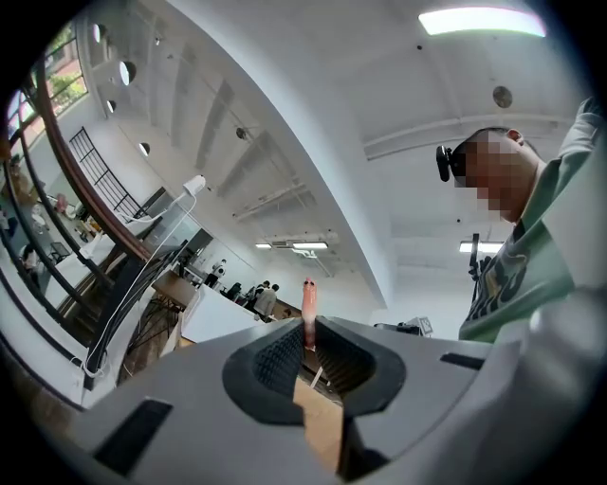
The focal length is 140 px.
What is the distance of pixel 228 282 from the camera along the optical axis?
562.7 centimetres

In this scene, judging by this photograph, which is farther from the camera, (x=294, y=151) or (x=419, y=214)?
(x=419, y=214)

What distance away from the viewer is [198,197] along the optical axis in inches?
195.30

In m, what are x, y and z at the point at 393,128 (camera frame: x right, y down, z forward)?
(1.199, -1.598, 1.442)

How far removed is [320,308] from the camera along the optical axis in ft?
12.94

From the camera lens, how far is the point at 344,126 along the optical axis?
1.48m

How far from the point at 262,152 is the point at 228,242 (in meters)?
4.38

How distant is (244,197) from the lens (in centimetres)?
459.1

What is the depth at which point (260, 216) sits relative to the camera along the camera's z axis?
4.94 metres

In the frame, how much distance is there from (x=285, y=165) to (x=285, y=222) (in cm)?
190.7

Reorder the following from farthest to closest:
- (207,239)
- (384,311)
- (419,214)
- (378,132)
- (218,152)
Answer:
(207,239)
(218,152)
(384,311)
(419,214)
(378,132)

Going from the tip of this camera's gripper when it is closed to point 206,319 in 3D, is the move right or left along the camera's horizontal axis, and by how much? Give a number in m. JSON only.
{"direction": "left", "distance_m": 0.480}

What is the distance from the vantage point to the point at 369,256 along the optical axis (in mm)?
1799

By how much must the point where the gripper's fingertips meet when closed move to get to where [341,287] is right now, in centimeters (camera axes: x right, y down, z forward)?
(106.8, 116.3, 389.6)

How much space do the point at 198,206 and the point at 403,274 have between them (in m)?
7.42

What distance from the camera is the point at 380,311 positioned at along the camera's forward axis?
9.191ft

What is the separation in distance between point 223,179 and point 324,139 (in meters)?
4.56

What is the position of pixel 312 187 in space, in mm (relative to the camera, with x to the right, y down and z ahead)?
(70, -529, 1238)

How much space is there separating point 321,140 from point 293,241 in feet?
10.15

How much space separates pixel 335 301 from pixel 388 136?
3.84 m

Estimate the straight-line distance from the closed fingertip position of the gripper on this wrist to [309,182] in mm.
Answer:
1260

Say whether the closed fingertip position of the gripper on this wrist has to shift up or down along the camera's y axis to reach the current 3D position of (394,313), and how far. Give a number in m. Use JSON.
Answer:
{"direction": "down", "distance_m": 1.424}

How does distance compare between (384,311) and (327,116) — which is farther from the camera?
(384,311)

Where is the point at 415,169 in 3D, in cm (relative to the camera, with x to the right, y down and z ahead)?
(161.8, -112.0, 163.9)

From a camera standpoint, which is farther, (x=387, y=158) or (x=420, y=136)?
(x=387, y=158)

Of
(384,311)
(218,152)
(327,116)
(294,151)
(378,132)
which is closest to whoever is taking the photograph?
(294,151)

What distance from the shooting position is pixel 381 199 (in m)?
2.18
